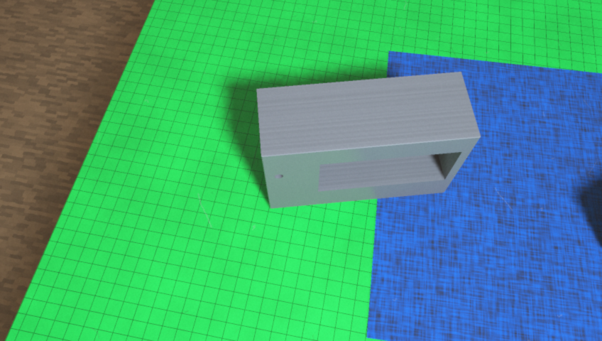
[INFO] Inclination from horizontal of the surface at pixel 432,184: 89 degrees
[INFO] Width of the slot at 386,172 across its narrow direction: 45 mm
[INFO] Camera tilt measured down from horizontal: 64 degrees
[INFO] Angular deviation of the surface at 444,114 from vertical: 90 degrees
